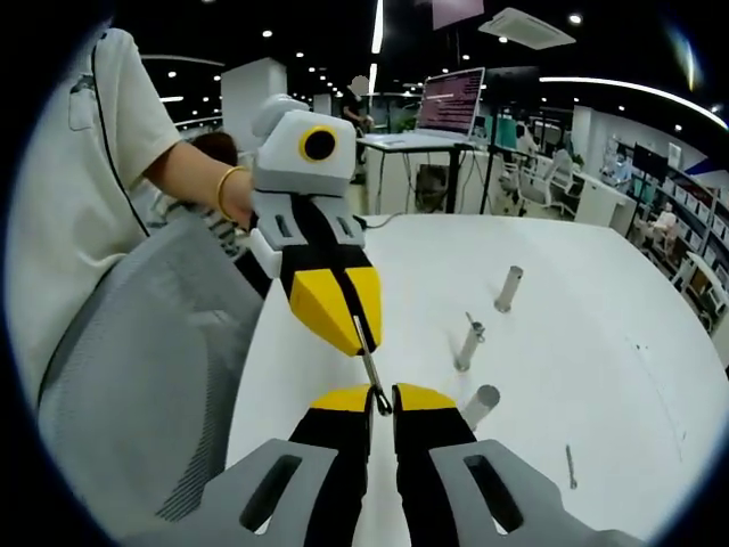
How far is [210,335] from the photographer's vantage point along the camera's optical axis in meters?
0.228

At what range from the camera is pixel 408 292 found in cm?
33.6

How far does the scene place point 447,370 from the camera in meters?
0.233

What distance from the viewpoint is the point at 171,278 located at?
191mm

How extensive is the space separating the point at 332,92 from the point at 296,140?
19.672 ft

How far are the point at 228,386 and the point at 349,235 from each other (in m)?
0.231

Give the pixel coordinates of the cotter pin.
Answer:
[367, 359]

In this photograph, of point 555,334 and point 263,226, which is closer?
point 263,226

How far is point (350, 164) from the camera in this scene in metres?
0.169

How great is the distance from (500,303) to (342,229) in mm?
248

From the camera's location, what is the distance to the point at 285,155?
13.9cm

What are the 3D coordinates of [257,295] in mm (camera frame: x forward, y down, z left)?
(329, 26, 178)

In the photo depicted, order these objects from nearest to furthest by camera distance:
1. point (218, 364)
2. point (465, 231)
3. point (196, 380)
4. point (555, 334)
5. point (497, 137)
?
point (196, 380)
point (218, 364)
point (555, 334)
point (465, 231)
point (497, 137)

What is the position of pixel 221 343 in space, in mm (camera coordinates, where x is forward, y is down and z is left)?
(240, 79, 188)

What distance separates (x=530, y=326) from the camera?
0.274 meters

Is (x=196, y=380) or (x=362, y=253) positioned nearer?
(x=362, y=253)

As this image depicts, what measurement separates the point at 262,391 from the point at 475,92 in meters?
0.770

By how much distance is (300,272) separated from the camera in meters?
0.116
